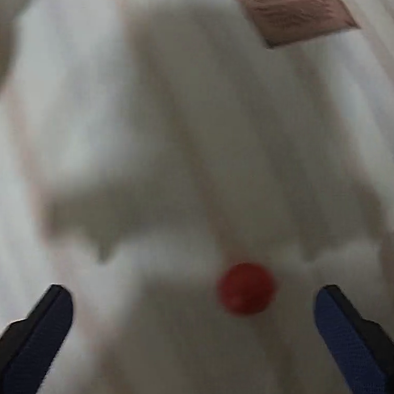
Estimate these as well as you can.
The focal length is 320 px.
the small red tomato @ (x=245, y=288), width
Give it in inches. Around 1.0 inches across.
Estimate the distance between the camera and the brown card @ (x=300, y=9). Give it in inches. That's 6.7 inches.
Where along the depth axis is the small red tomato @ (x=245, y=288), counting from the camera, in inches? Maybe 5.2 inches.
